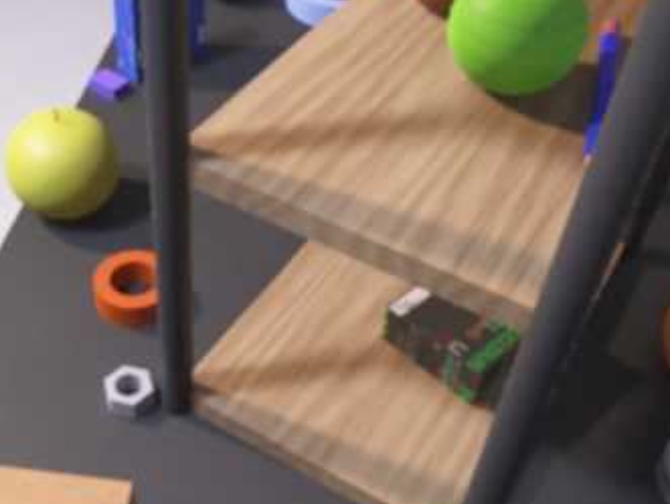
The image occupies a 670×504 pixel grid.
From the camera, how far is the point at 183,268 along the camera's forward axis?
0.451 metres

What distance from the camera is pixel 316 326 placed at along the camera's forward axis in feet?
1.883

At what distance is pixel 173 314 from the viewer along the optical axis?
0.471 metres

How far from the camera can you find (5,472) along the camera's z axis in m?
0.385

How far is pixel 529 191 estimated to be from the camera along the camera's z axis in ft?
1.357

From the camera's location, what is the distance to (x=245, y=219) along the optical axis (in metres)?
0.662
